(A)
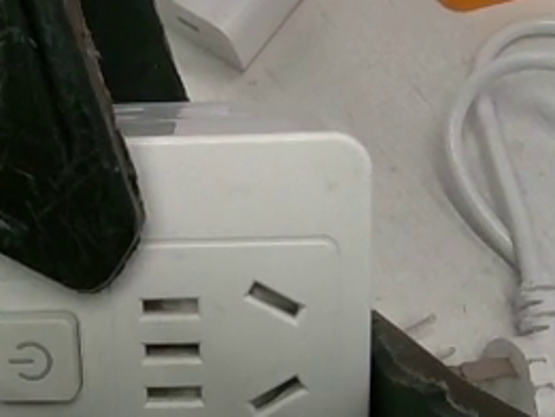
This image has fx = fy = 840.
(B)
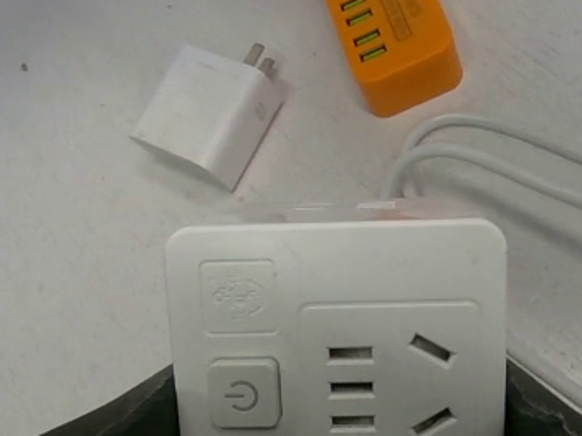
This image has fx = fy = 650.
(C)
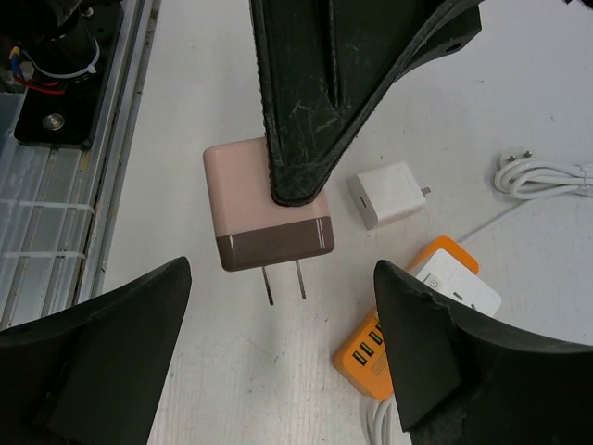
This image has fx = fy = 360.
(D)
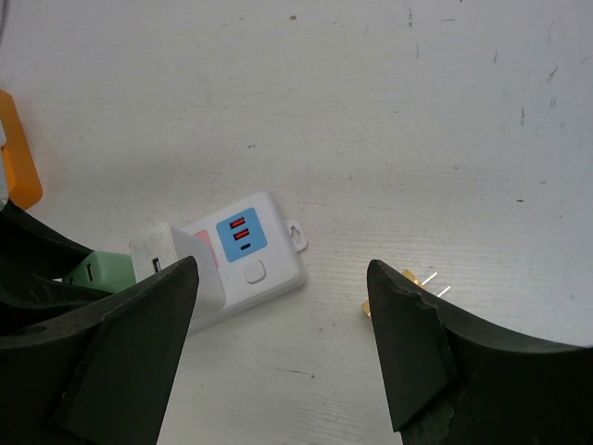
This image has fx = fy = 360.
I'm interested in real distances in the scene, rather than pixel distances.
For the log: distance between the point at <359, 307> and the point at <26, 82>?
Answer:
45.7 centimeters
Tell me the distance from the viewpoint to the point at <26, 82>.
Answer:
42.3 centimeters
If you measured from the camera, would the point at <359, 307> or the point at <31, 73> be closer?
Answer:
the point at <359, 307>
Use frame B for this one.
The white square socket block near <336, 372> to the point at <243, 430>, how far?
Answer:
1.9 centimeters
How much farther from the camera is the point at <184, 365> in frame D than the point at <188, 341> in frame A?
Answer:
18.4 centimeters
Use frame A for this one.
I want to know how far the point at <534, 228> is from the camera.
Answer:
29.3 centimeters
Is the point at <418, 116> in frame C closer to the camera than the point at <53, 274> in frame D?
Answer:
no
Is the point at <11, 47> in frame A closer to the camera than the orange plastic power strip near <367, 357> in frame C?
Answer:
yes
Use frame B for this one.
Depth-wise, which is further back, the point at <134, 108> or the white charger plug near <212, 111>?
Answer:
the point at <134, 108>
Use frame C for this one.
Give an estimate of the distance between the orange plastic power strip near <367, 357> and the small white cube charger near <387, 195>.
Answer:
15.1 centimeters
